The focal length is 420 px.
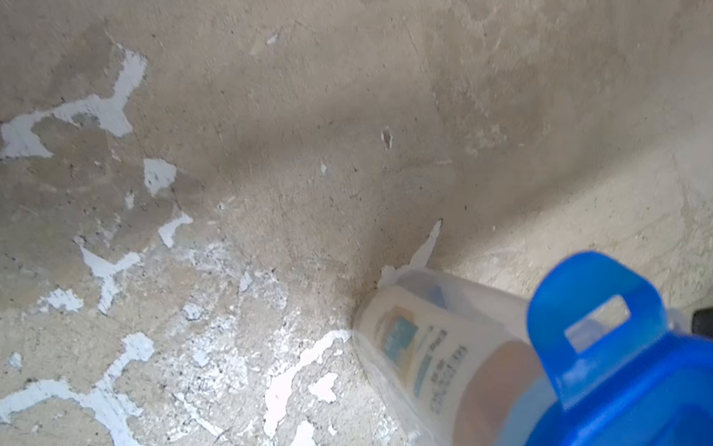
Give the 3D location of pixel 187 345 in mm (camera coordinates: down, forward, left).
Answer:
(55, 197, 79)

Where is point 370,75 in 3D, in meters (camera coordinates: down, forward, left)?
(-0.069, 0.219, -0.008)

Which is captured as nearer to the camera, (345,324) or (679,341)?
(679,341)

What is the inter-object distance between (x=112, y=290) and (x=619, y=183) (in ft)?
1.004

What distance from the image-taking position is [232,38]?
0.197m

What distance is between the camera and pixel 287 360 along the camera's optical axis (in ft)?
0.698

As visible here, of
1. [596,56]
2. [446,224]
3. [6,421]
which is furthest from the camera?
[596,56]

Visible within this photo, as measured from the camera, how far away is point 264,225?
20.6 centimetres

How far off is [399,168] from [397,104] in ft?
0.101

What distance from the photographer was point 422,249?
0.234 meters

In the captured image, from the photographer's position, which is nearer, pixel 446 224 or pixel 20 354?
pixel 20 354

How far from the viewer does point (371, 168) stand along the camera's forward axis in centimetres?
22.2

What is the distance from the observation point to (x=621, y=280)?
91 millimetres

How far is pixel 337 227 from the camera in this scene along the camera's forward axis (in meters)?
0.218

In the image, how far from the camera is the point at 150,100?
0.615ft

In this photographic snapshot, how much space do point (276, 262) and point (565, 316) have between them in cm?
14.7

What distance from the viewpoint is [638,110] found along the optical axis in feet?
0.924

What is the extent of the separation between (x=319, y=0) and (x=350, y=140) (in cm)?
6.3

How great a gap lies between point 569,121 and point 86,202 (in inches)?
10.47

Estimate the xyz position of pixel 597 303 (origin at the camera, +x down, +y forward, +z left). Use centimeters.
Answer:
(1.7, 8.9, -5.3)

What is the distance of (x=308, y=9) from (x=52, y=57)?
0.108 meters

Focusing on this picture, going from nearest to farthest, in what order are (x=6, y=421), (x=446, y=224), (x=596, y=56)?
(x=6, y=421), (x=446, y=224), (x=596, y=56)

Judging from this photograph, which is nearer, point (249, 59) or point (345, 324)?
point (249, 59)
